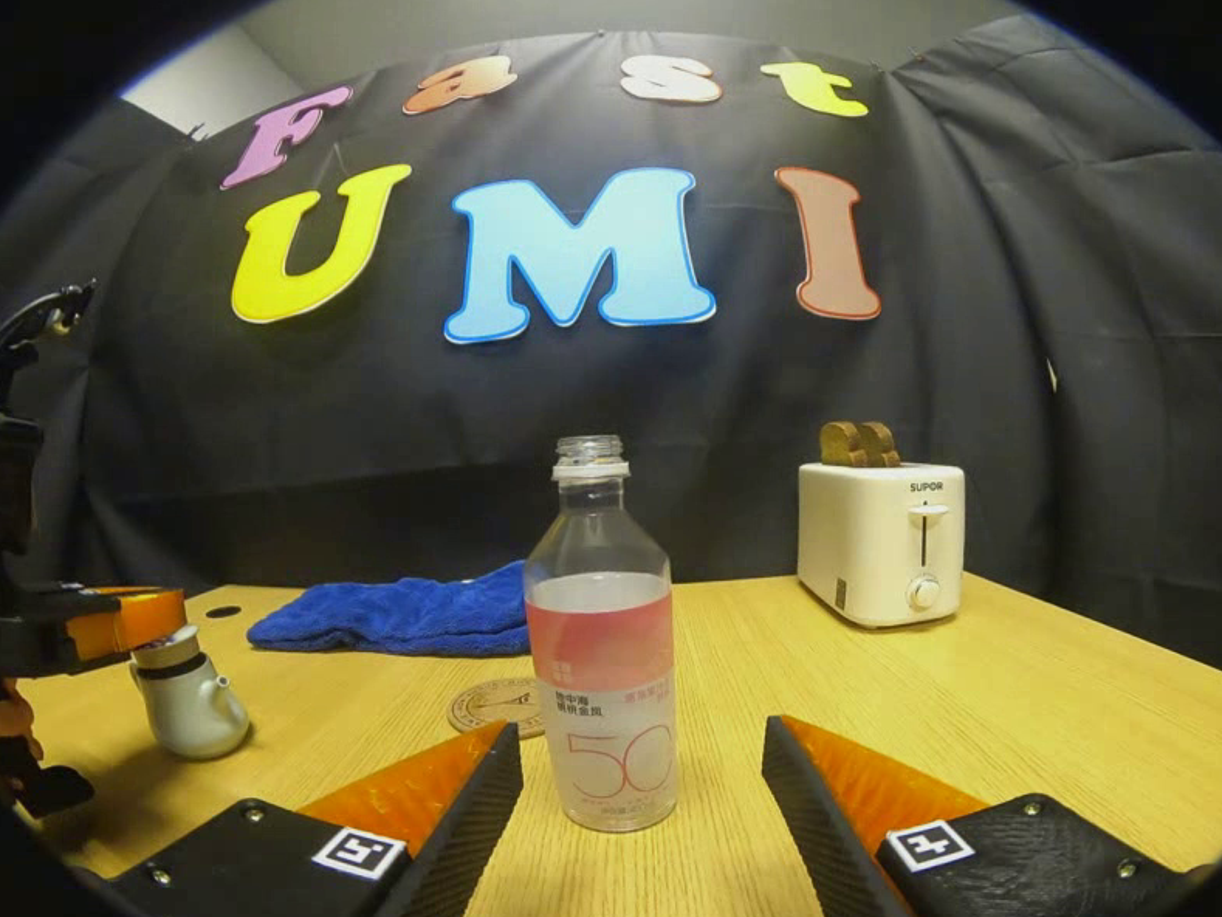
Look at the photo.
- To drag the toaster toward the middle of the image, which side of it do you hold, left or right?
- left
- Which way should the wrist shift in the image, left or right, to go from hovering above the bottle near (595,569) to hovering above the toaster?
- right
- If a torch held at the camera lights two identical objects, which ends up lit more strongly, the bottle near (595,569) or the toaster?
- the bottle
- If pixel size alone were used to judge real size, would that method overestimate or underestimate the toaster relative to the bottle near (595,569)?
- underestimate
